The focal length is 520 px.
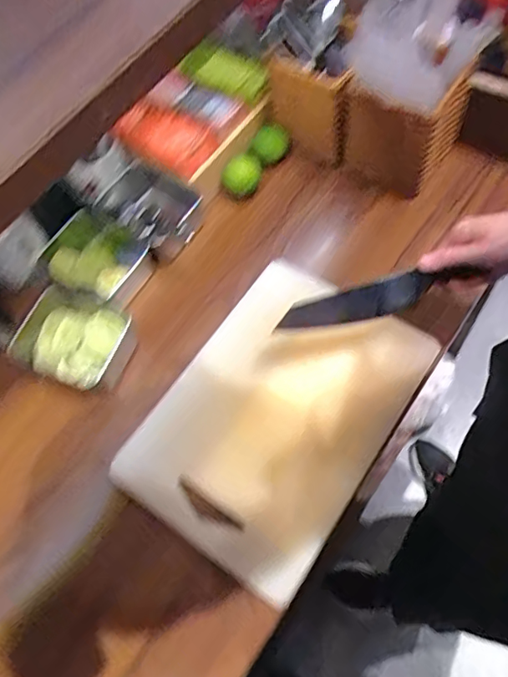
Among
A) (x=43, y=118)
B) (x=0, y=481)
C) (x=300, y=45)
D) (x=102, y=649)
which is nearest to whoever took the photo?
(x=43, y=118)

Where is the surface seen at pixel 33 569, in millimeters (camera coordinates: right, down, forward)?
(-248, 260, 583)

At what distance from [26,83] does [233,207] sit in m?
0.372

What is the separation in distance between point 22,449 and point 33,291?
22.2cm

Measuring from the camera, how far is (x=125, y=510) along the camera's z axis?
0.580 m

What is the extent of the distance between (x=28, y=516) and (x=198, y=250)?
399 mm

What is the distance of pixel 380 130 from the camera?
0.734 metres

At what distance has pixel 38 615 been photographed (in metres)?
0.542

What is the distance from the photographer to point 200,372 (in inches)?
25.14

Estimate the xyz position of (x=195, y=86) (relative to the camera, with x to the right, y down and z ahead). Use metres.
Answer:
(-0.087, -0.371, 0.764)

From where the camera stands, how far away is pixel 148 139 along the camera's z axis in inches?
28.76

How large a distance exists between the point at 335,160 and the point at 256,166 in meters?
0.115

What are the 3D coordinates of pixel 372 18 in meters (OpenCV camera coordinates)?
(0.142, -0.385, 0.624)

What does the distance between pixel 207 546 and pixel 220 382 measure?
0.185m

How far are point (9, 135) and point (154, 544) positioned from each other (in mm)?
421

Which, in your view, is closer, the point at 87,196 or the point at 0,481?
the point at 0,481

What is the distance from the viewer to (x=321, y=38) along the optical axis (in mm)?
703

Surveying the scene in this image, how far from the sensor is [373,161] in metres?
0.739

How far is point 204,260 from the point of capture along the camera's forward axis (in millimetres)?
723

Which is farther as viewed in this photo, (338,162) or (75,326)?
(338,162)

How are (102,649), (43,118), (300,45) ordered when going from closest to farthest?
(43,118) → (102,649) → (300,45)

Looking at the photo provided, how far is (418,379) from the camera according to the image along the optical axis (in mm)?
603
